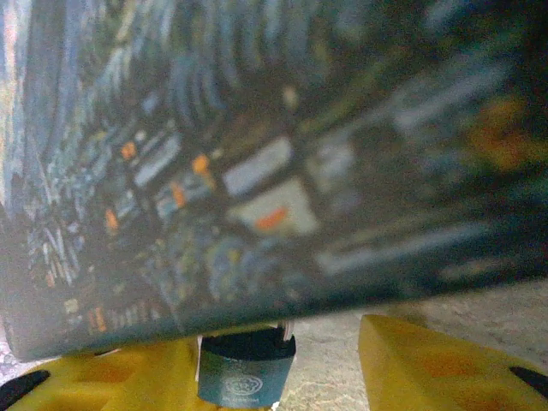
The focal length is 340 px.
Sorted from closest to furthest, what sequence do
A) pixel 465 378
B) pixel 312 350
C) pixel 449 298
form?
pixel 465 378, pixel 449 298, pixel 312 350

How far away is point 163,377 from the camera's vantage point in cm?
6.8

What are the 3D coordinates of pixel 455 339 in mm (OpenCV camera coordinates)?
(40, 30, 74)

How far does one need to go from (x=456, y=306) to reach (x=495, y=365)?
0.022 metres

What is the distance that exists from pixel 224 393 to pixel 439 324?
0.198ft

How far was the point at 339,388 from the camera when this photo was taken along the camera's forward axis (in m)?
0.115

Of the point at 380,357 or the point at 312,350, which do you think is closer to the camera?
the point at 380,357

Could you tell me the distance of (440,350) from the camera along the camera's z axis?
0.071 meters

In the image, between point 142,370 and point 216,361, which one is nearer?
point 142,370

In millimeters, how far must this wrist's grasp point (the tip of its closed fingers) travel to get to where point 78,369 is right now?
49

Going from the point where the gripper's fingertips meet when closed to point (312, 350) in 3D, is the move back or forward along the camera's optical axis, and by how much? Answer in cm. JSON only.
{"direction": "forward", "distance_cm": 2.8}

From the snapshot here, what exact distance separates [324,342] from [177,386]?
0.187ft

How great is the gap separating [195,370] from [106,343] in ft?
0.104

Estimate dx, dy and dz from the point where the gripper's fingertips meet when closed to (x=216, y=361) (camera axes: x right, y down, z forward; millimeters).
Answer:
(-16, 5, -7)

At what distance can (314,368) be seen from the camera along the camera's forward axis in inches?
4.78

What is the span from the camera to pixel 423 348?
0.072m

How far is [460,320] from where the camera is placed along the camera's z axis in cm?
8.5

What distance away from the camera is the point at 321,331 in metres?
0.117

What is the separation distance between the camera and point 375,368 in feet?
0.264

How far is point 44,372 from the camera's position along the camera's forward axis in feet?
0.211

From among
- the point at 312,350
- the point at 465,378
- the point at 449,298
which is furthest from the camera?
the point at 312,350

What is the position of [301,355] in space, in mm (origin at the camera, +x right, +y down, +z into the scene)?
(10, 56, 125)

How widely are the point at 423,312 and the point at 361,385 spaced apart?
0.036m

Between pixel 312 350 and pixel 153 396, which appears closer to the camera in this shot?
pixel 153 396

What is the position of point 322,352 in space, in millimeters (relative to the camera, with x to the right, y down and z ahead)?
(17, 52, 118)

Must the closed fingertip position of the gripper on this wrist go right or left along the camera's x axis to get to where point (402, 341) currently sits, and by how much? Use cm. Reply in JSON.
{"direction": "right", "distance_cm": 2.8}

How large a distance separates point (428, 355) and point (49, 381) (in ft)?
0.248
